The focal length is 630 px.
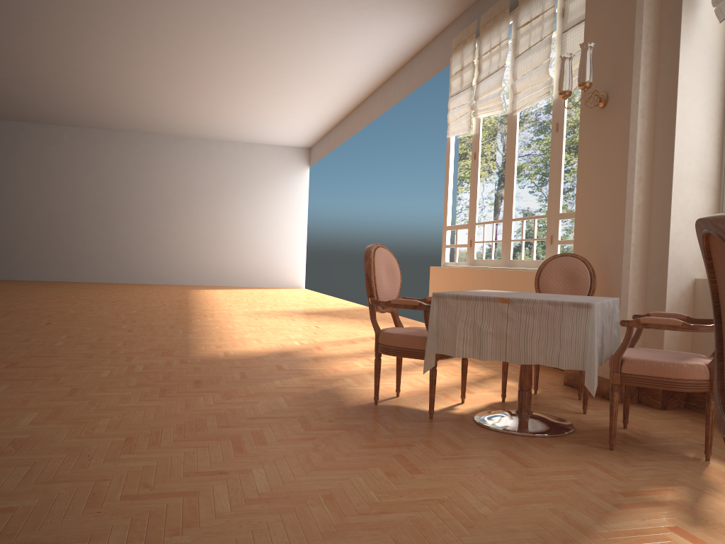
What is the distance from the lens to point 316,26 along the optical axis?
856cm

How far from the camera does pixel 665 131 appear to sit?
3.81m

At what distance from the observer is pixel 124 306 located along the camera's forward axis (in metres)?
9.52

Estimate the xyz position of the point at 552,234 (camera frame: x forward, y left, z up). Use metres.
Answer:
(5.59, -1.69, 0.41)

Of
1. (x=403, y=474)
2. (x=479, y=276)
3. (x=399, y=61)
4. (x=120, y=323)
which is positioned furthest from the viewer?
(x=399, y=61)

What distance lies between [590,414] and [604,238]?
3.92 feet

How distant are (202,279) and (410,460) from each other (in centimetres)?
1529

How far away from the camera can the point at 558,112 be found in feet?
18.2

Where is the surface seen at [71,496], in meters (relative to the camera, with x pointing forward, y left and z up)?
(2.07, 0.96, -0.72)

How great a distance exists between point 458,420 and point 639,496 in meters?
1.15

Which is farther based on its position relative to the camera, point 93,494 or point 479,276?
point 479,276

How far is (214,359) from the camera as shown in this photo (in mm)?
4962

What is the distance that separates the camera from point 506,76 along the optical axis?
653 centimetres

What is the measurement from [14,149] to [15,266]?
9.74 ft

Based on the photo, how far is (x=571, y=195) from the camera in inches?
211

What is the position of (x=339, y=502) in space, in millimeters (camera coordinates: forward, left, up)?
(2121, 78, -753)

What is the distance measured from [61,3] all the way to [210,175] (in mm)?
9043

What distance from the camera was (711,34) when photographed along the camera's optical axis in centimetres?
377

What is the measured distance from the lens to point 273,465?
8.11 feet

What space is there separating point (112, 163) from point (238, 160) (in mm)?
3280

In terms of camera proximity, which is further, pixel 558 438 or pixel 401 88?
pixel 401 88

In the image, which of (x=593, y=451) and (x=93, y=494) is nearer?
(x=93, y=494)

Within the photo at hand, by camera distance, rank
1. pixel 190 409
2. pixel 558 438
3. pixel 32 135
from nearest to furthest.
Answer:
pixel 558 438 → pixel 190 409 → pixel 32 135
